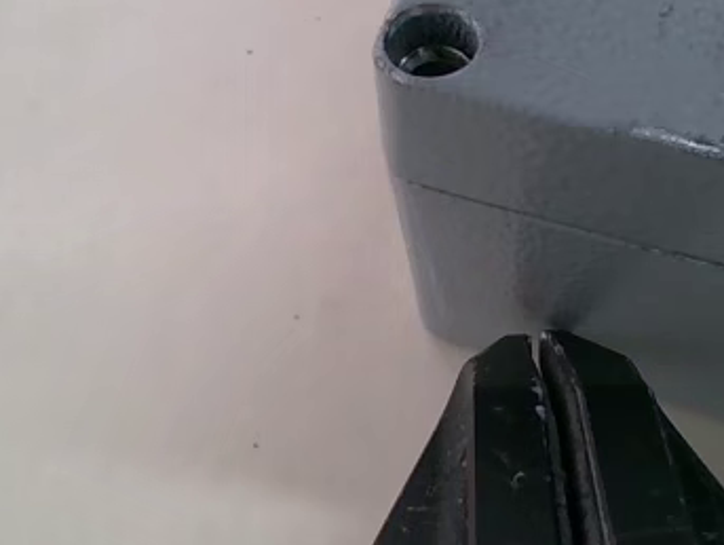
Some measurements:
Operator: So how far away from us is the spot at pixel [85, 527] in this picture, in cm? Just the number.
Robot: 10.0
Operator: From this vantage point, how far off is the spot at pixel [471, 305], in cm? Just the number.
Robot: 8.8
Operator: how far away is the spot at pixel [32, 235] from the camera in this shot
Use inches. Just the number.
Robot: 4.7
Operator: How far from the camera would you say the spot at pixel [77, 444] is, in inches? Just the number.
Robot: 4.1
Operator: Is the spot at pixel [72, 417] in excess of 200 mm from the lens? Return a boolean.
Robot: False
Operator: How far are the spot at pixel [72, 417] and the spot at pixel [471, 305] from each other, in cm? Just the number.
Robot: 5.3
